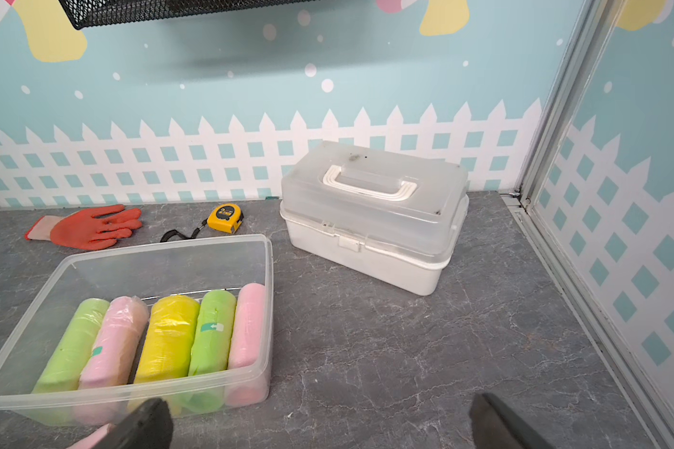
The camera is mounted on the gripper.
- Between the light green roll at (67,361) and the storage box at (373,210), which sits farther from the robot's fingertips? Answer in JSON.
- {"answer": "light green roll"}
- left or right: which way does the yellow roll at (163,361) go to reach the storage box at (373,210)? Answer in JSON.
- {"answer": "right"}
